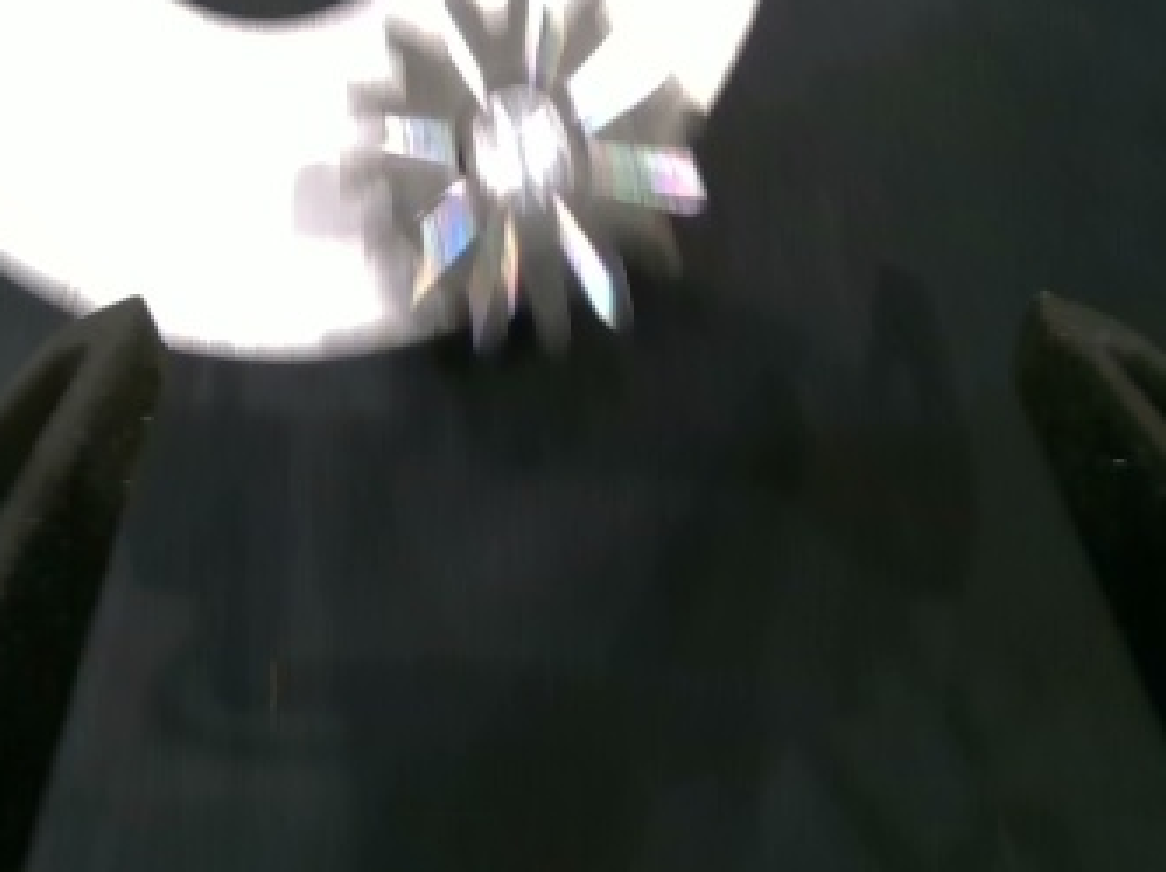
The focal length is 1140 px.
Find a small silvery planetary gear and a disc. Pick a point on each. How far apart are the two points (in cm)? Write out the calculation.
Small silvery planetary gear: at (530, 159), depth ≈ 13.7 cm
Disc: at (110, 124), depth ≈ 16.2 cm
Difference in the image plane ≈ 6.0 cm
Depth difference = 16.2 - 13.7 = 2.5 cm
Straight-line distance = √(difference in the image plane² + depth difference²) = √(6.0² + 2.5²) = 6.5 cm
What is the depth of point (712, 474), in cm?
17.8
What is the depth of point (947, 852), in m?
0.191
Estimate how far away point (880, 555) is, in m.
0.180
